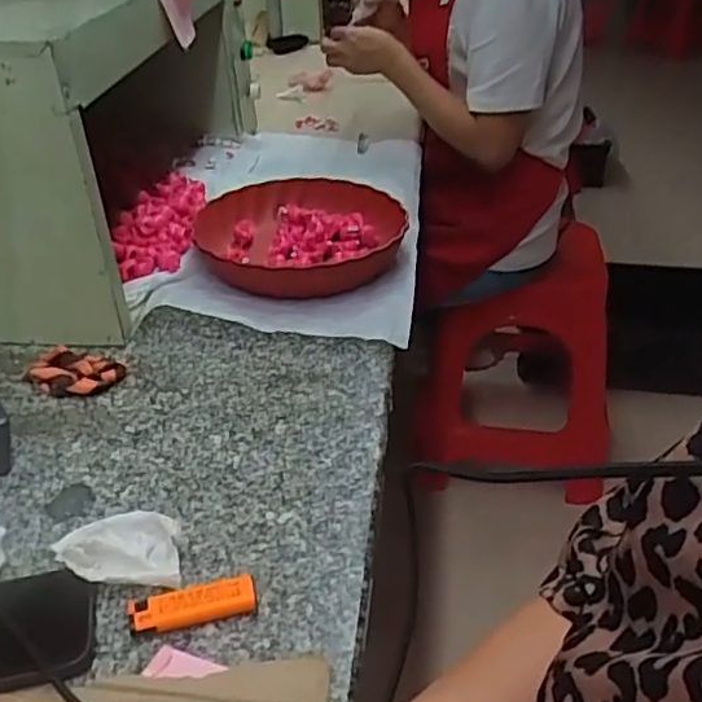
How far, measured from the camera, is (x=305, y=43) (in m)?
1.871

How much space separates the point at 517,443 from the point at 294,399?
0.986m

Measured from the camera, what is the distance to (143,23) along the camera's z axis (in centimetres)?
77.5

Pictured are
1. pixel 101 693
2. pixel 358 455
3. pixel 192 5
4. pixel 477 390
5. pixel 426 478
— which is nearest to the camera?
pixel 101 693

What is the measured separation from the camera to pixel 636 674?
239mm

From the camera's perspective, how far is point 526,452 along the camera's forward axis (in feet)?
5.095

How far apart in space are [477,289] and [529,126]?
313 mm

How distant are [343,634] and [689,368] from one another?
1661 millimetres

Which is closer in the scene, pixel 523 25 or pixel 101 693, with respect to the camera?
pixel 101 693

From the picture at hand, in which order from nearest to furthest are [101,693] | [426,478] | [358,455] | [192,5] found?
[101,693]
[358,455]
[192,5]
[426,478]

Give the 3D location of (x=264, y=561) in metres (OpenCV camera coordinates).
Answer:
(-0.060, 0.148, 0.509)

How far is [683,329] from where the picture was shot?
6.057 ft

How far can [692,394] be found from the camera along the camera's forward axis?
6.141 ft

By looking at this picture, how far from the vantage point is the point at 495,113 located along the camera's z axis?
3.453ft

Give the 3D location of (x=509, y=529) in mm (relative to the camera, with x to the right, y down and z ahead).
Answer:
(353, 397, 1617)

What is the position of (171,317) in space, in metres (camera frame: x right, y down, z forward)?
(-0.189, -0.035, 0.766)

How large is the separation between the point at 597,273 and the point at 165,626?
49.34 inches

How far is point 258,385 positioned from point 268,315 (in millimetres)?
104

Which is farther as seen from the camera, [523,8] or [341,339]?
[523,8]

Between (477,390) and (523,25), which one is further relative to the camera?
(477,390)

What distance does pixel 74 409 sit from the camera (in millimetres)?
655

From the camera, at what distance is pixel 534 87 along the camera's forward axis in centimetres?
104.6

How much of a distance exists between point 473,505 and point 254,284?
1.008m
